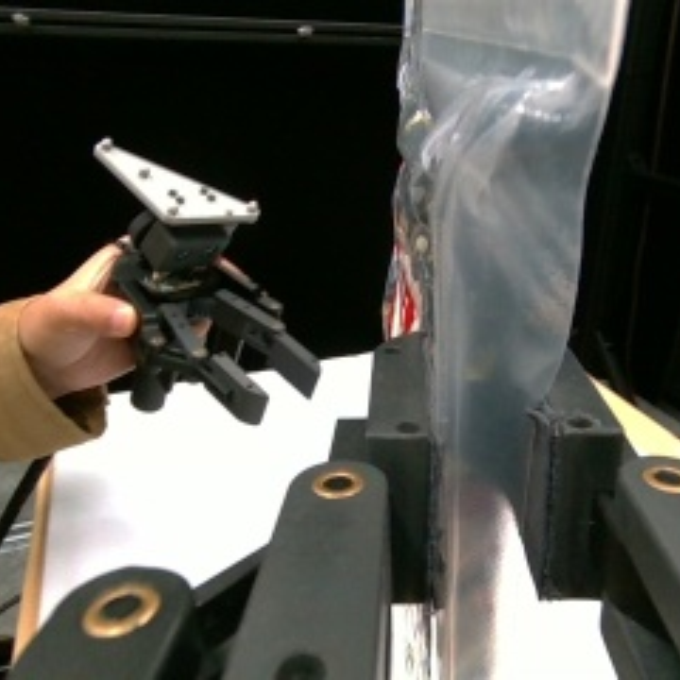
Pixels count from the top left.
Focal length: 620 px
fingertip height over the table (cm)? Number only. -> 29.7
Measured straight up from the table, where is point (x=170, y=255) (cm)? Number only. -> 23.0
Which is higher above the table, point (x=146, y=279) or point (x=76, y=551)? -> point (x=146, y=279)
